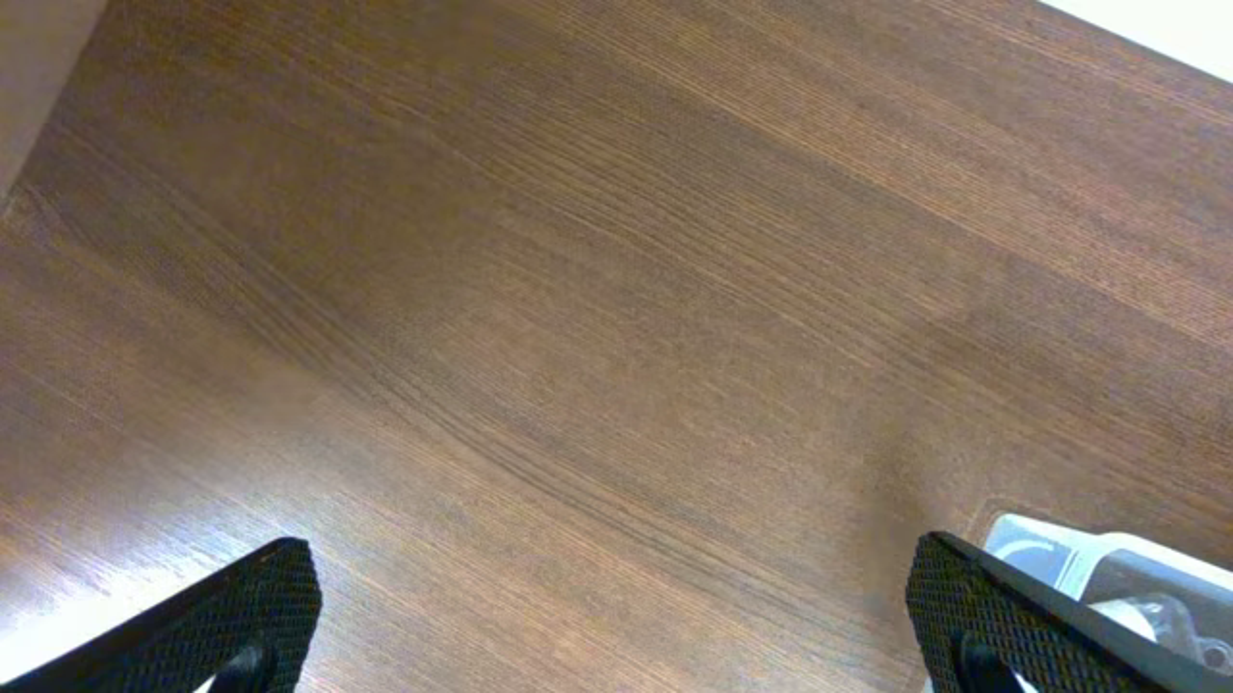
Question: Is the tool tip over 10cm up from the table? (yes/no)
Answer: Yes.

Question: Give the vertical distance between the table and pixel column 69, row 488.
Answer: 0.0cm.

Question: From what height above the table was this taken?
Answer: 39.8cm.

